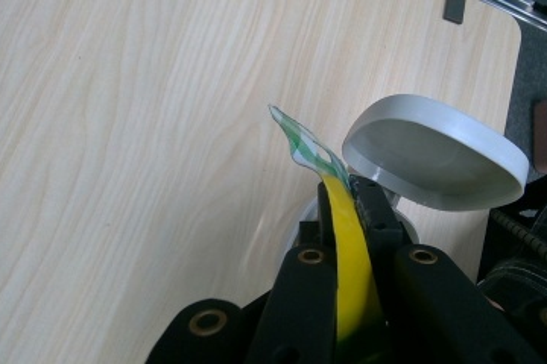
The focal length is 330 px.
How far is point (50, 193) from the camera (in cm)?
25.1
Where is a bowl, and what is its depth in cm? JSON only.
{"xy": [436, 152], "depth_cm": 15.0}
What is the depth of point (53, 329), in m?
0.24
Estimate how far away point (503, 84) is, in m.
0.35
